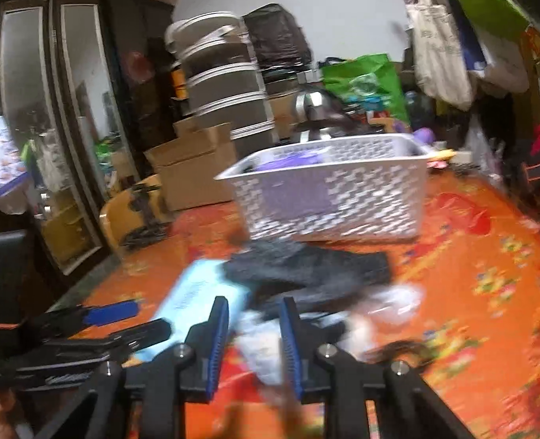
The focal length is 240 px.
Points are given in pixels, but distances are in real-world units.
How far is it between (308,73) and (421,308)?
51.1 centimetres

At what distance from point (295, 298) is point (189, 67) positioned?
770 millimetres

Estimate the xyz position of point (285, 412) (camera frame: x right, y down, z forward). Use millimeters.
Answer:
(15, 148, 144)

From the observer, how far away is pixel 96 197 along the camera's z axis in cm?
77.5

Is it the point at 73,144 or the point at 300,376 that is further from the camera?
the point at 73,144

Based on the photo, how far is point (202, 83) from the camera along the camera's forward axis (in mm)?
609

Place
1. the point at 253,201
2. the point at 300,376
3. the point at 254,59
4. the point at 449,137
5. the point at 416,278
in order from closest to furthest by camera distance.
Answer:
the point at 300,376, the point at 416,278, the point at 253,201, the point at 449,137, the point at 254,59

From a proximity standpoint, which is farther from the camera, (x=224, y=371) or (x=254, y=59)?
(x=254, y=59)

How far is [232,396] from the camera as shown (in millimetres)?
164

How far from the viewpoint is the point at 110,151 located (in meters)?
1.500

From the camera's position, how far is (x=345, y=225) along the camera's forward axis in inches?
12.26

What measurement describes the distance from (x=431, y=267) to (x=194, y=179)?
55.9 centimetres

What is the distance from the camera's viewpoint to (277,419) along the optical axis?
0.138 metres

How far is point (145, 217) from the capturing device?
0.475 meters

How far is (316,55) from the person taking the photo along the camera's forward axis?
1164 millimetres

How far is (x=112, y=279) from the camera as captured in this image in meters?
0.392

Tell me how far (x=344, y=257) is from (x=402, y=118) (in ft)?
3.360

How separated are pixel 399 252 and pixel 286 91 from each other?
3.015 feet

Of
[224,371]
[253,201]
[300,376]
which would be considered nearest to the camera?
[300,376]

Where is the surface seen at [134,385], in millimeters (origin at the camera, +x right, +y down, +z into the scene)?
(-44, 54, 56)

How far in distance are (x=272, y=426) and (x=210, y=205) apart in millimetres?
561

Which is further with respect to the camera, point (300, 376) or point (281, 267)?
point (281, 267)

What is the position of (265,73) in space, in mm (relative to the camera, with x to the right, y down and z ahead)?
(-11, -673, 968)
